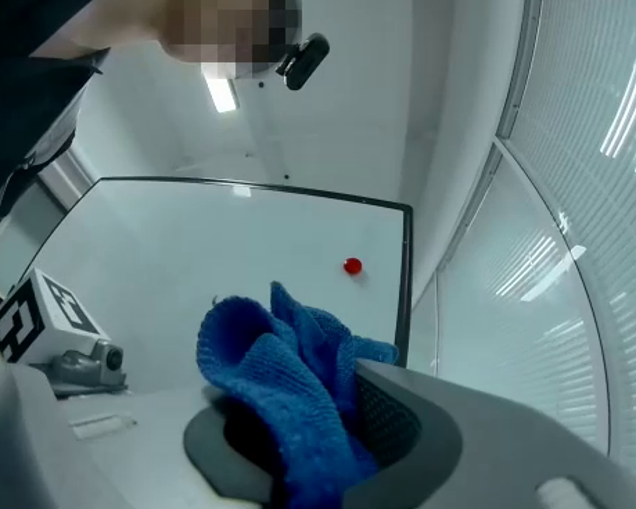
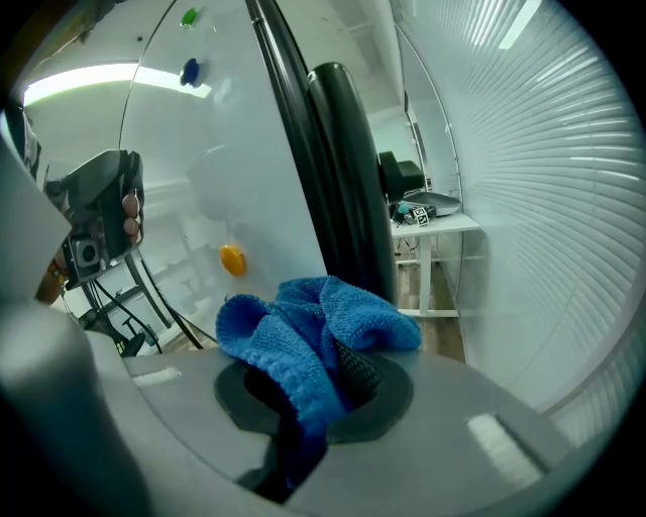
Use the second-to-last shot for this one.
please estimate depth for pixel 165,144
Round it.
Roughly 2.0 m from the viewpoint.
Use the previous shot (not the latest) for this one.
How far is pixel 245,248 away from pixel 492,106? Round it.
1.2 m
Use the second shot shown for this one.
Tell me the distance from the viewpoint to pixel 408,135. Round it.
Maybe 1.8 m.
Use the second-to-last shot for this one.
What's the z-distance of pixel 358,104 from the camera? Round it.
It's about 1.5 m away.
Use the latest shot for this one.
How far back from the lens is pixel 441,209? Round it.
0.8 m or so.
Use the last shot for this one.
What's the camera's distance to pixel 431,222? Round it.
I'd say 0.8 m.
